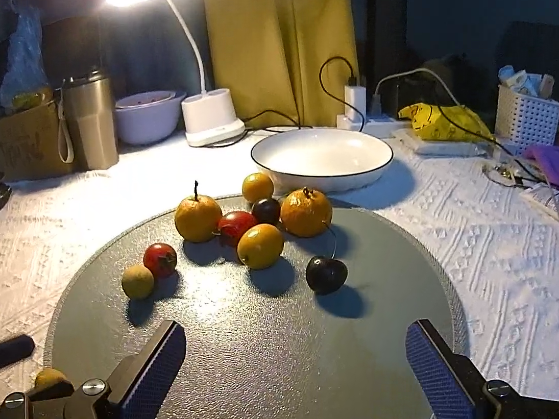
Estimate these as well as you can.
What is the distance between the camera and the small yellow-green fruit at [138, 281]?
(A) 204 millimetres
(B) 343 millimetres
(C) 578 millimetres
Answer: A
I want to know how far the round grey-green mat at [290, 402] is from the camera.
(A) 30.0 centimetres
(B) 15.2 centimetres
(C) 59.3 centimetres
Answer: B
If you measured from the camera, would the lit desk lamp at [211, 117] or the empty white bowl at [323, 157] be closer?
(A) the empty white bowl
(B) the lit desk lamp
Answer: A
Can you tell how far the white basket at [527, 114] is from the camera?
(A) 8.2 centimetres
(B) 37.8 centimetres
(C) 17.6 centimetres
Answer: B
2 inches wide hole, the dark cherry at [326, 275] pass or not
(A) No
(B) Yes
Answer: B
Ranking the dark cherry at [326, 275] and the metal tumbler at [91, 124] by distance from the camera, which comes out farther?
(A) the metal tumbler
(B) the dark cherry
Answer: A
